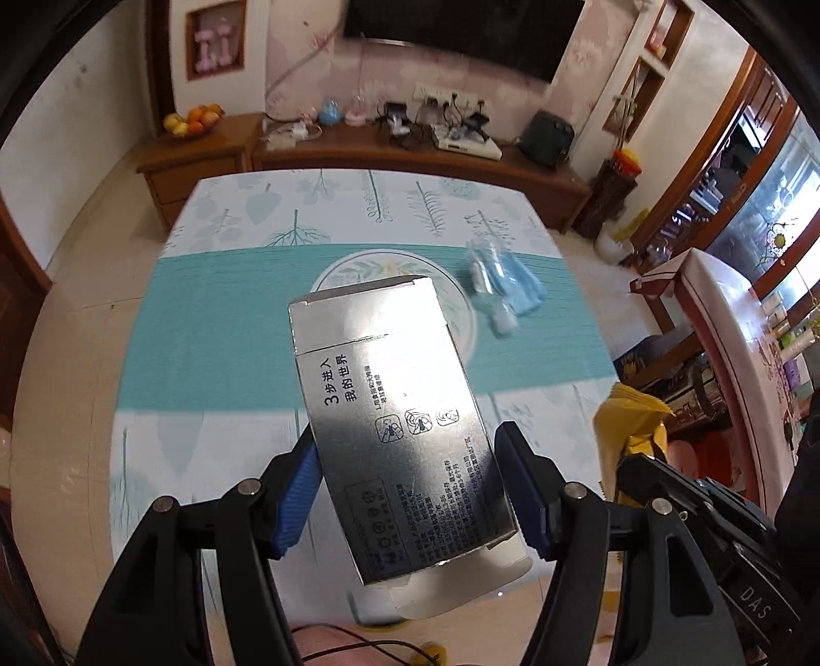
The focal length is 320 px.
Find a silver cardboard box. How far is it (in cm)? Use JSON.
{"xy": [395, 410], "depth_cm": 10.5}
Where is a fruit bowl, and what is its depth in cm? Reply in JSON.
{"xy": [192, 123], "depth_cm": 77.8}
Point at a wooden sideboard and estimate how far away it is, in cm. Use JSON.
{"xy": [359, 149], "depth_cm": 112.4}
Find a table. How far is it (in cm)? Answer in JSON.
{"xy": [216, 328], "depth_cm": 31.2}
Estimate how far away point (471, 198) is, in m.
0.54
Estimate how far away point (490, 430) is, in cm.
31.7
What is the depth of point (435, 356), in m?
0.11
